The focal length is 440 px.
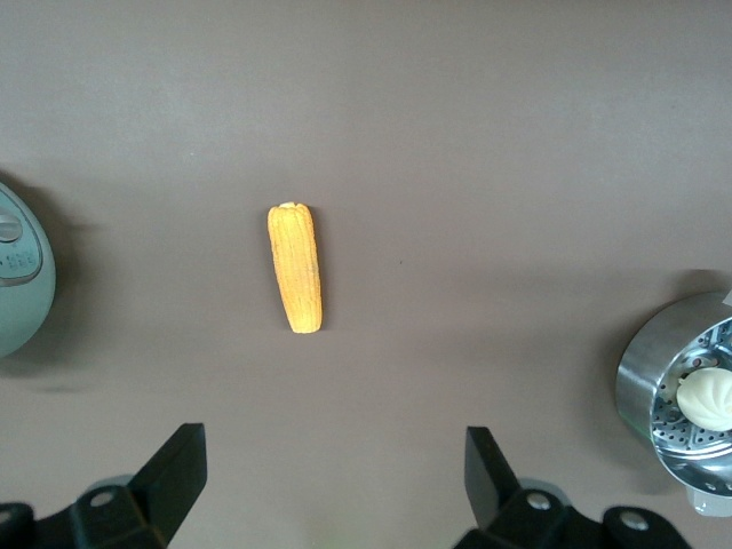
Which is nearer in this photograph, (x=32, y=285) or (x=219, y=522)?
(x=32, y=285)

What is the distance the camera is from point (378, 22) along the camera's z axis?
1.578 ft

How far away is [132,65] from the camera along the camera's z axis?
492mm

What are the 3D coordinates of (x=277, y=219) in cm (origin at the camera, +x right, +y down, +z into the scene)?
(-10.1, -6.3, 48.9)

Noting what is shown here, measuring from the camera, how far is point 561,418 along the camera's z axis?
0.588 metres

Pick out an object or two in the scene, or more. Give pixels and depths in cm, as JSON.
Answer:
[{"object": "steamer", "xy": [676, 395], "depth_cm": 57.6}, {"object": "round white bun", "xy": [707, 399], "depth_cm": 54.0}, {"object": "corn", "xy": [295, 269], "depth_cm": 49.9}]

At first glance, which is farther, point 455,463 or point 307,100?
point 455,463

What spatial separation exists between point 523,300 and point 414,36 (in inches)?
13.14

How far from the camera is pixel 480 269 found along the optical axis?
1.781 ft

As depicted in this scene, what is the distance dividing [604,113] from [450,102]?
0.177 m

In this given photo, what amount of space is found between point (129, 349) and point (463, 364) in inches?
17.04

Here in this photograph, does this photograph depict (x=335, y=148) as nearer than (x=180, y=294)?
Yes

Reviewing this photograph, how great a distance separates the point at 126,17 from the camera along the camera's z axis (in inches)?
18.96

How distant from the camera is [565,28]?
0.481 metres

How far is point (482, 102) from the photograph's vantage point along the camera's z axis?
499mm

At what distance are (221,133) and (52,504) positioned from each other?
57.6 centimetres

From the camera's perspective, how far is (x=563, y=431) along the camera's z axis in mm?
592

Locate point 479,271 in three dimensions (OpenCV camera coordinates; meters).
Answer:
(0.136, -0.006, 0.543)
